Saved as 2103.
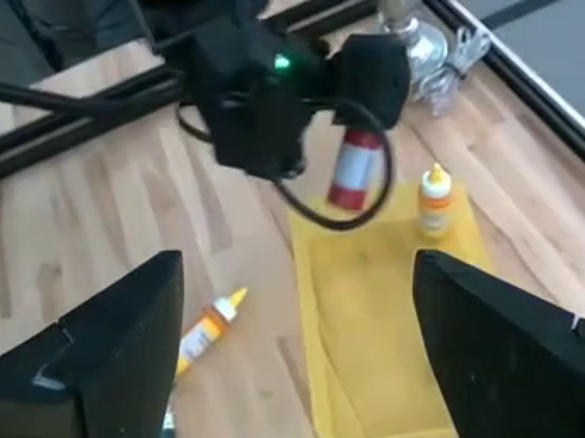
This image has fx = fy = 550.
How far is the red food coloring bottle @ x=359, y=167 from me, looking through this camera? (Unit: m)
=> 0.470 meters
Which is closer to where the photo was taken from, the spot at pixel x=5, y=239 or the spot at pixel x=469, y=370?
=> the spot at pixel x=469, y=370
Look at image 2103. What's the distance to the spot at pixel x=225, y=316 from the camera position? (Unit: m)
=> 0.609 meters
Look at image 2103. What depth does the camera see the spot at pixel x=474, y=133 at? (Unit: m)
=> 0.701 meters
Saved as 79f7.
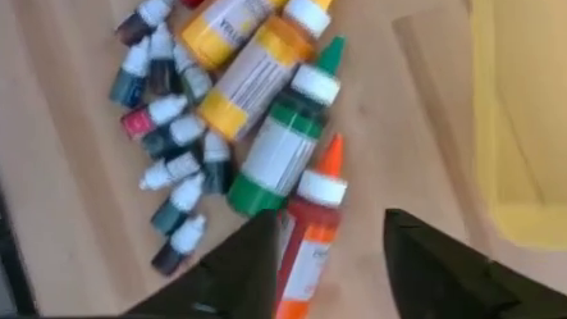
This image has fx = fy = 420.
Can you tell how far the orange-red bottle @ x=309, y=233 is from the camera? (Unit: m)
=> 0.242 meters
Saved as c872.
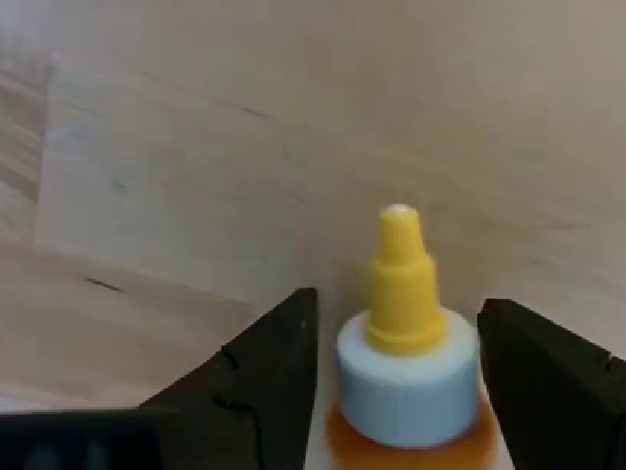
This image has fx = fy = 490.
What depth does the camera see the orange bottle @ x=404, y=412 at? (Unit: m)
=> 0.084 meters
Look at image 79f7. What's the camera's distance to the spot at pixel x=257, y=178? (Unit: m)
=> 0.246 meters
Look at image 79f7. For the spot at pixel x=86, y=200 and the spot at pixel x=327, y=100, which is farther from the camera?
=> the spot at pixel x=86, y=200
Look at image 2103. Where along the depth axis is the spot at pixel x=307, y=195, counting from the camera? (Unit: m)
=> 0.696 meters
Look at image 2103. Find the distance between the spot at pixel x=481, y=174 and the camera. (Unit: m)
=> 0.668 meters
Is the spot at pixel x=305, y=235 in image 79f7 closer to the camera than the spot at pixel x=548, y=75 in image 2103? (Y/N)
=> Y
